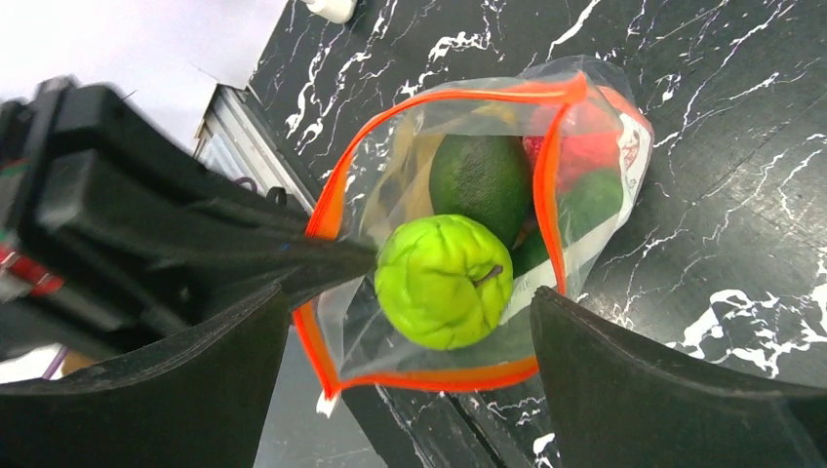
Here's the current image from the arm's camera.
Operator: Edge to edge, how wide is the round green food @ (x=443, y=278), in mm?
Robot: 64 millimeters
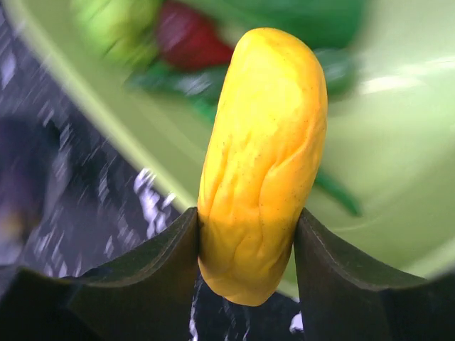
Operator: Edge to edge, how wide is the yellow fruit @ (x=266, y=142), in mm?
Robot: 43 millimeters
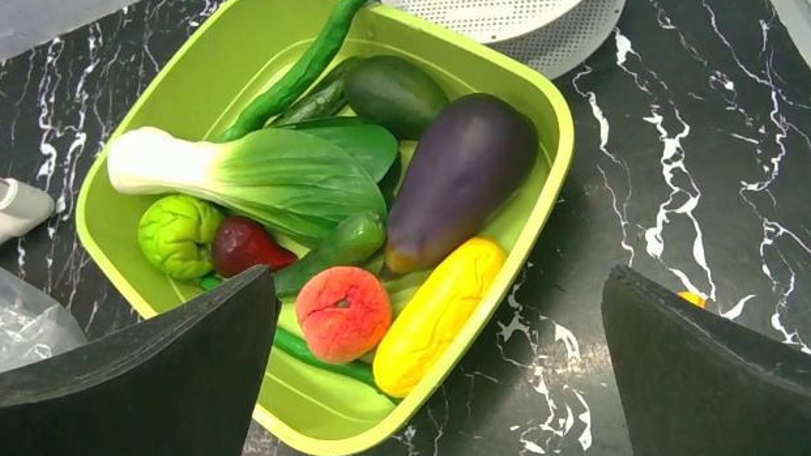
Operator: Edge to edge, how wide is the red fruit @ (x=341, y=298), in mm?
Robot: 59 millimeters
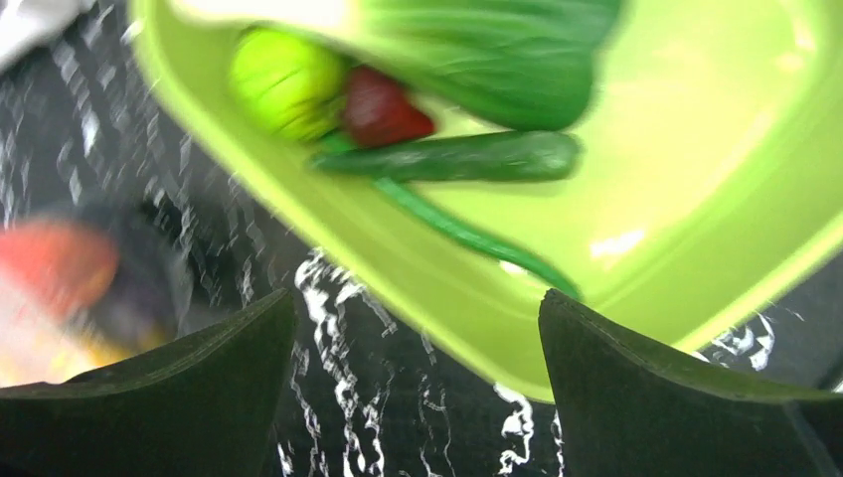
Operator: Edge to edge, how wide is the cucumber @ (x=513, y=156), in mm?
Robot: 26 millimeters
